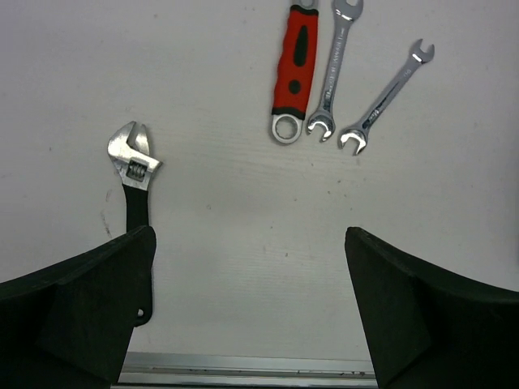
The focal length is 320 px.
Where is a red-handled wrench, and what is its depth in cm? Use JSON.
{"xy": [293, 65], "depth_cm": 30.1}
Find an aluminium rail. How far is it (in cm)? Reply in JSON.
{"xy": [244, 377], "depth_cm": 31.5}
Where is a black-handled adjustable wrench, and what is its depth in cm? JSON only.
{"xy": [134, 165], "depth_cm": 28.7}
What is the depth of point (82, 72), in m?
0.288
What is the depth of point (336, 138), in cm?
32.4
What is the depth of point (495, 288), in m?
0.075
